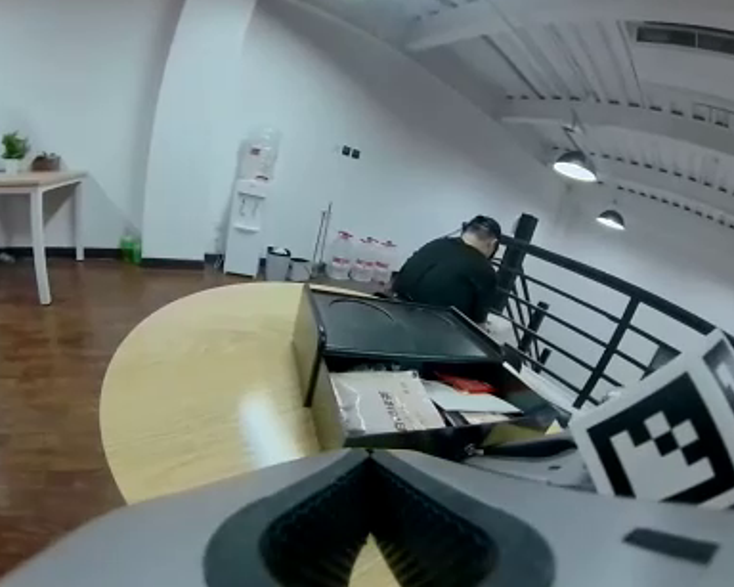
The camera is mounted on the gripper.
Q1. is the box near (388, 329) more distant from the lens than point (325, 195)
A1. No

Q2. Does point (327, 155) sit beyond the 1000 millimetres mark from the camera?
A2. Yes

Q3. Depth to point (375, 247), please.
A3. Its depth is about 332.9 centimetres.

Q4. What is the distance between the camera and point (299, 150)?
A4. Looks like 258.8 centimetres.

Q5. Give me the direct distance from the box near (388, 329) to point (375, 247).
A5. Around 304.7 centimetres.

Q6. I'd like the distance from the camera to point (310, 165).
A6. About 270.2 centimetres from the camera.

